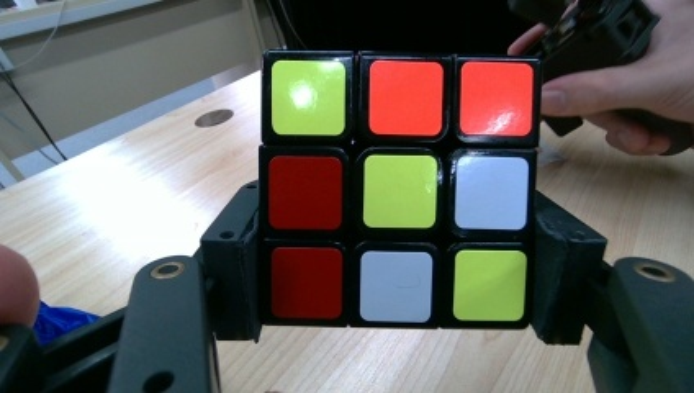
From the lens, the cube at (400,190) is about 7.9 cm away.
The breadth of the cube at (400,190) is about 6.1 cm.
